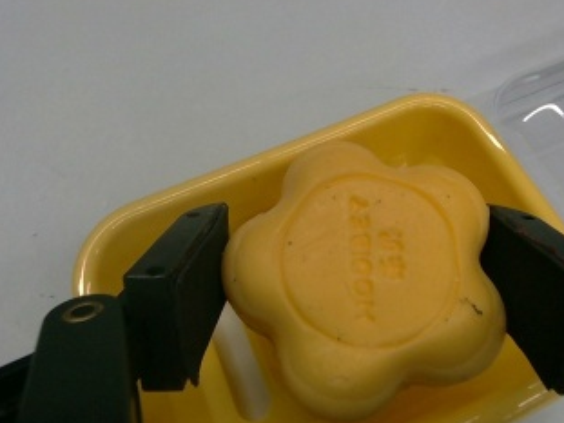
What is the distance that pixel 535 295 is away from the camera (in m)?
0.072

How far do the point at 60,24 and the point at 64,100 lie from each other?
48mm

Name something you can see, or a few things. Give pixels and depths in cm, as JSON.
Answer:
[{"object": "yellow soap dish", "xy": [156, 216], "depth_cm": 11.6}, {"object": "flower-shaped yellow soap bar", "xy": [367, 284], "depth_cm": 7.4}]

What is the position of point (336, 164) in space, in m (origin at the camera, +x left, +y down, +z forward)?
(-0.012, -0.010, 0.083)

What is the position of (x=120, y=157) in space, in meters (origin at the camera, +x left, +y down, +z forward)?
(0.065, -0.022, 0.166)

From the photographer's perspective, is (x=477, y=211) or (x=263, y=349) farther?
(x=263, y=349)

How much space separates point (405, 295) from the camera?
73mm

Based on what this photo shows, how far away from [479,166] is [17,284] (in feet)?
0.538

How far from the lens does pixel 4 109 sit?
180mm

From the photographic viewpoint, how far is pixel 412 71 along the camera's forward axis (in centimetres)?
17.0

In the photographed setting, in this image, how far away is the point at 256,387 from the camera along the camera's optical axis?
12.2 centimetres

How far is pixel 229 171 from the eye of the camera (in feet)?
0.383

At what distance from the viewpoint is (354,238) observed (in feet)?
0.252

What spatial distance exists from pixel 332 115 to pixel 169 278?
0.384 ft

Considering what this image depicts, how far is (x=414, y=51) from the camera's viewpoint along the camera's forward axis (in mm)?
175

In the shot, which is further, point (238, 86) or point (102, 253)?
point (238, 86)

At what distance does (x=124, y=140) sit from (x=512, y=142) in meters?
0.159

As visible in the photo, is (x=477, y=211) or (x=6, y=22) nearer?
(x=477, y=211)
